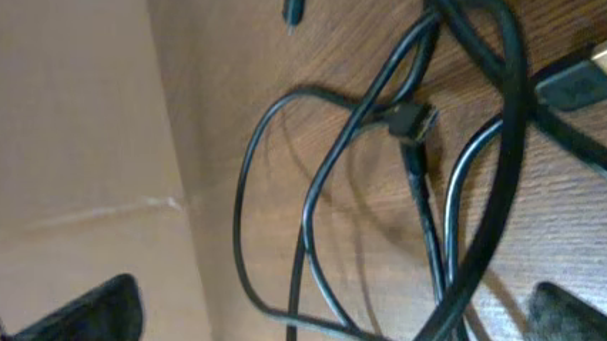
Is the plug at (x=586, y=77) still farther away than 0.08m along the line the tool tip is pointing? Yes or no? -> No.
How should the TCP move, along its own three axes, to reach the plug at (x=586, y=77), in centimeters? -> 6.6 to the right, 3.3 up, 4.6 forward
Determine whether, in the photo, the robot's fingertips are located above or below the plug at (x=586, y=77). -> Below.
